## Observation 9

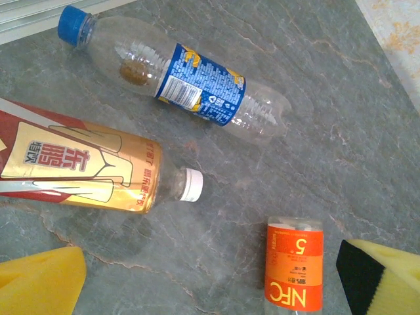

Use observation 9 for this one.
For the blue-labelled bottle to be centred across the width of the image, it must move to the right.
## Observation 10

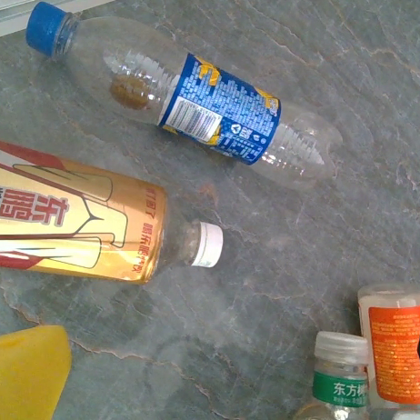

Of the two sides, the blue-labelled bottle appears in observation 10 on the left.
